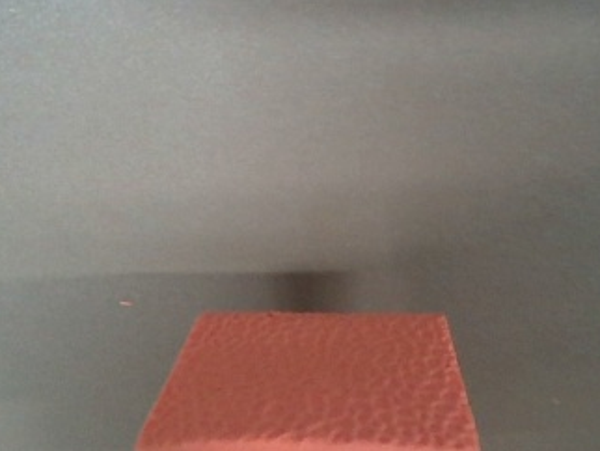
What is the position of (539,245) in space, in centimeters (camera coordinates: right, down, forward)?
(6.9, 0.6, 20.2)

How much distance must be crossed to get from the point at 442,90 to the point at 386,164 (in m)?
0.024

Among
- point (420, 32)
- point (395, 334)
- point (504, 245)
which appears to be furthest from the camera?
point (504, 245)

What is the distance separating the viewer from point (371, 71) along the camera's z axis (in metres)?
0.186

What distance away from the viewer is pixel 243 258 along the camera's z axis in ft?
0.679

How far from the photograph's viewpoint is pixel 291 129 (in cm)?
19.2

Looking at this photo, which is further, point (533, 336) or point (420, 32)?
point (533, 336)

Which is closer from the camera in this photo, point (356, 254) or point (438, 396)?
point (438, 396)

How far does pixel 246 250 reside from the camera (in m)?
0.206

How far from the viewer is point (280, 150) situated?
0.194 m

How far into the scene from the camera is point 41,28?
18.5cm

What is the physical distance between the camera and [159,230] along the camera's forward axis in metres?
0.205

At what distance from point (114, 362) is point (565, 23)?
0.159m

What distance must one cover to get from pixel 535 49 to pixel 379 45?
0.040 m

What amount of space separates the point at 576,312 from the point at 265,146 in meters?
0.104

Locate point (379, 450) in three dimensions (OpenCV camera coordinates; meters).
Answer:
(0.013, 0.038, 0.119)

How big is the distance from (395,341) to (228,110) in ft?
0.251

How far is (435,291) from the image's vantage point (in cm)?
20.9

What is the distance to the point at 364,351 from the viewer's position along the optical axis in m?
0.149

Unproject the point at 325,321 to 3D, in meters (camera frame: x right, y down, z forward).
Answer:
(0.006, 0.022, 0.163)

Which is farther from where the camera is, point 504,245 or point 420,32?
point 504,245

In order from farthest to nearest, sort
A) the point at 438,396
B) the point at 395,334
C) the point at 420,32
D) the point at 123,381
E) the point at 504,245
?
the point at 123,381
the point at 504,245
the point at 420,32
the point at 395,334
the point at 438,396
